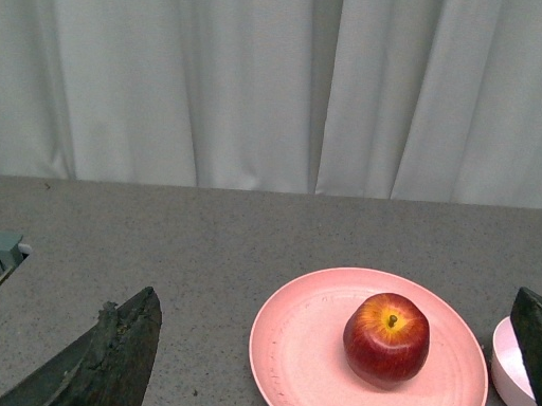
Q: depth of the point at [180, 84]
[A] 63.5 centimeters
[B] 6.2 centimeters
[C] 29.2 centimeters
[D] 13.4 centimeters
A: A
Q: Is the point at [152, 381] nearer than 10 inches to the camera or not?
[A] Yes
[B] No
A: B
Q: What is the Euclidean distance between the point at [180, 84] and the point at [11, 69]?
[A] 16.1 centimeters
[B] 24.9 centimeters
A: B
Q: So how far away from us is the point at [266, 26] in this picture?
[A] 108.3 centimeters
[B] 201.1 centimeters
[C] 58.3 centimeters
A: C
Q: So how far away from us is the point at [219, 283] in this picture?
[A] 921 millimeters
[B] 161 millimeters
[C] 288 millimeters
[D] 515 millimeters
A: D
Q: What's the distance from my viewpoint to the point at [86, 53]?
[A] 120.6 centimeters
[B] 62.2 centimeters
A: B
